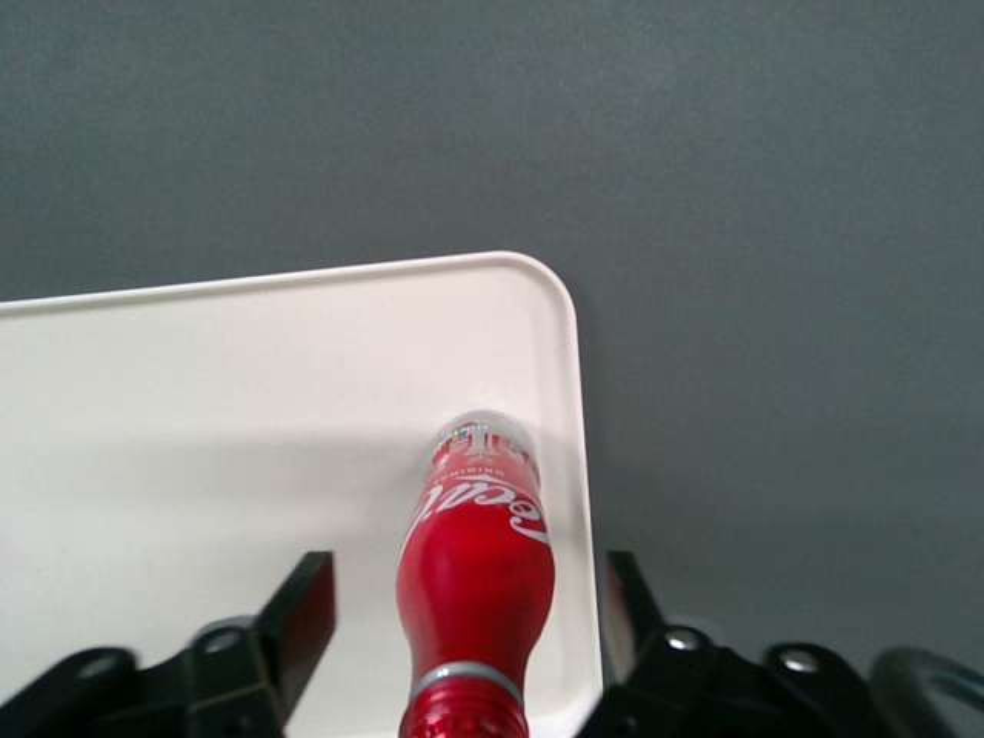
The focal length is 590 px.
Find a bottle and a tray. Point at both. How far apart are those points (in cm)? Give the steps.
Bottle: pixel (477, 560), depth ≈ 15.2 cm
Tray: pixel (200, 434), depth ≈ 28.5 cm
Offset across the image ≈ 14.0 cm
Depth offset = 28.5 − 15.2 = 13.3 cm
Straight-line distance = √(offset across the image² + depth offset²) = √(14.0² + 13.3²) = 19.3 cm
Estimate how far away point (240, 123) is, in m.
0.26
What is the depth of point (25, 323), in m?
0.27
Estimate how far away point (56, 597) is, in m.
0.30
